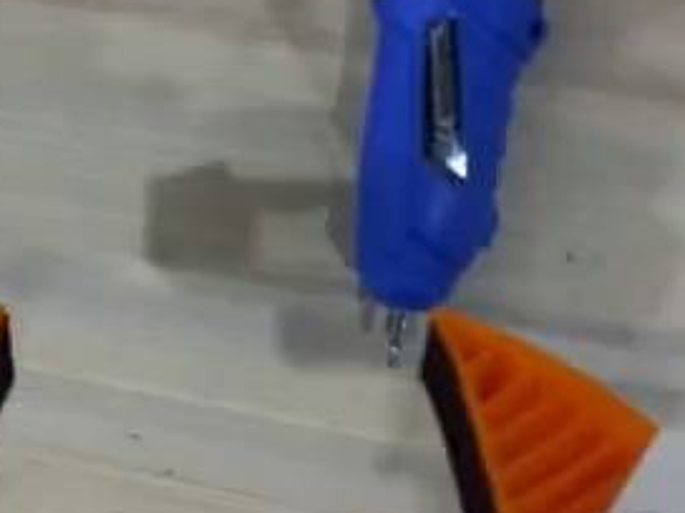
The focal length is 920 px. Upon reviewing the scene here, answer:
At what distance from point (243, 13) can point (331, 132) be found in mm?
53

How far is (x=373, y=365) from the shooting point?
1.200ft

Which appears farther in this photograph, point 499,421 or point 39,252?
point 39,252

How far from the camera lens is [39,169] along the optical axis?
13.46 inches

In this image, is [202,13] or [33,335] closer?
[202,13]

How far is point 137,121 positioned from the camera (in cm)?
33.8

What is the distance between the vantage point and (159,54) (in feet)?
1.086

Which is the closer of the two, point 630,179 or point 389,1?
point 389,1

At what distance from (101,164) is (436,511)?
7.65 inches

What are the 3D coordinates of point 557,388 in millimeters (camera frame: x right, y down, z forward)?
(34, 22, 157)

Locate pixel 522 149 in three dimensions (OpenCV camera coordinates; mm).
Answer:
(62, -38, 342)

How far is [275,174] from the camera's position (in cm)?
34.4

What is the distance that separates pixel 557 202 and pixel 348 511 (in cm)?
14.9

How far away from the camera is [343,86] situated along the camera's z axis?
0.335 m

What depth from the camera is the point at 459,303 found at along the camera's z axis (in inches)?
14.11

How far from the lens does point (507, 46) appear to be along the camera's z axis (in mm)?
296

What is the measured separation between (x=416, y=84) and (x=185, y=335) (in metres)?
0.137
